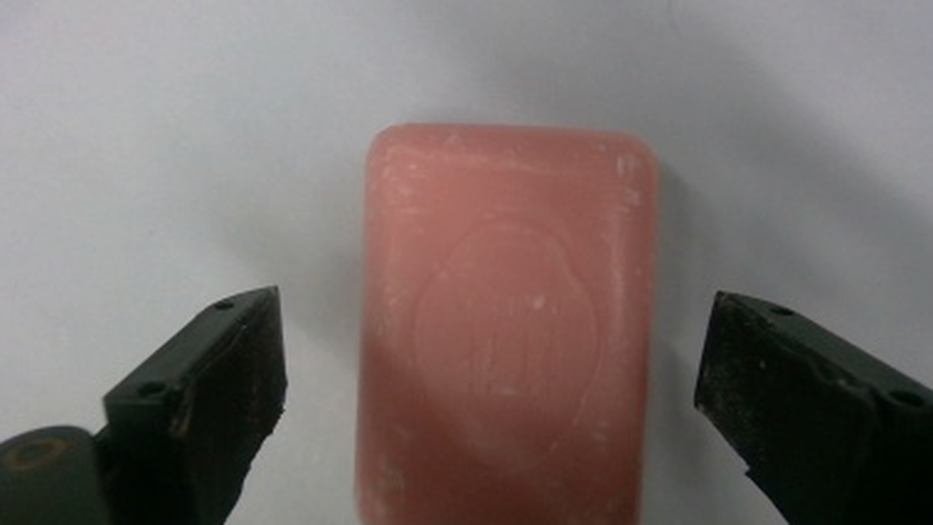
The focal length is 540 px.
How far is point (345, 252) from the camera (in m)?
0.124
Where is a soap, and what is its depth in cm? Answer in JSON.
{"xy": [503, 333], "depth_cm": 9.1}
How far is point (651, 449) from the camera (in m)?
0.122
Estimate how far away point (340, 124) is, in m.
0.122
